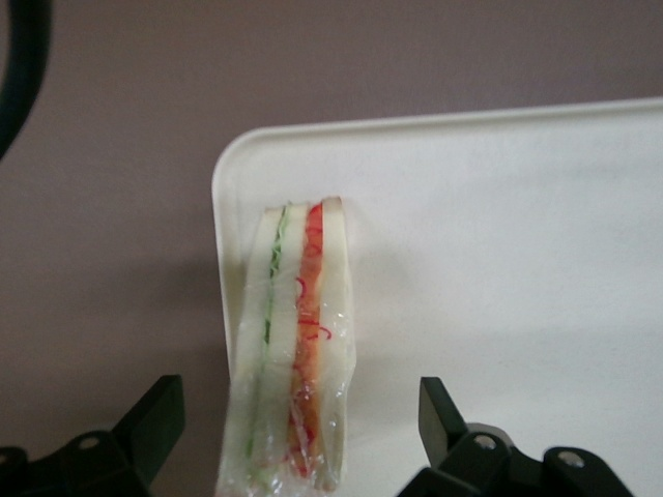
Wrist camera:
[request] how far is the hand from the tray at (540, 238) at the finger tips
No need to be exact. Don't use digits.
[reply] One hundred fifty-eight millimetres
